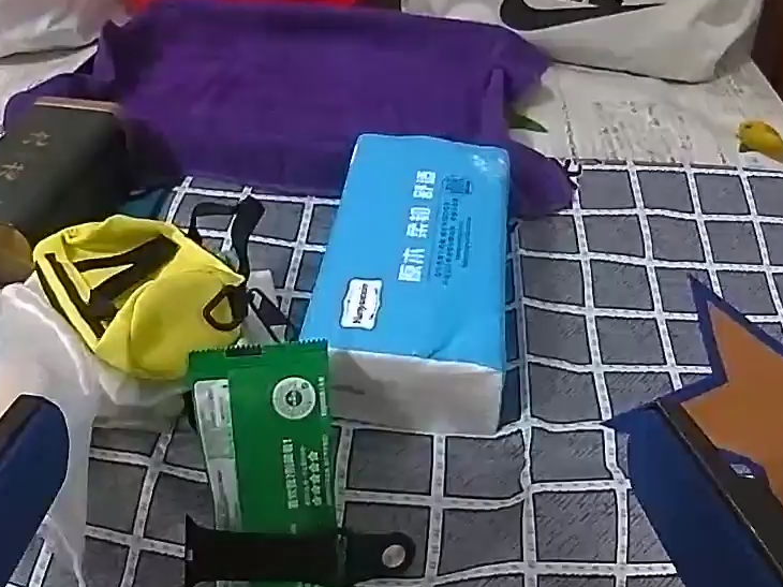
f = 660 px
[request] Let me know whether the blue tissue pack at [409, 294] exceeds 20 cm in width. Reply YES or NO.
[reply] NO
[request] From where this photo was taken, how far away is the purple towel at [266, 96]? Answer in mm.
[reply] 514 mm
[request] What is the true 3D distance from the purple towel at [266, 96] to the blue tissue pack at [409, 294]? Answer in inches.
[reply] 10.9 in
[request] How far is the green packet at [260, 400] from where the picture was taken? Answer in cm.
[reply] 25.0 cm
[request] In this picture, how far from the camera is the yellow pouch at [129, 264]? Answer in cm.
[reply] 29.9 cm
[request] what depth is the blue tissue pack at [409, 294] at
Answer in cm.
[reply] 28.6 cm
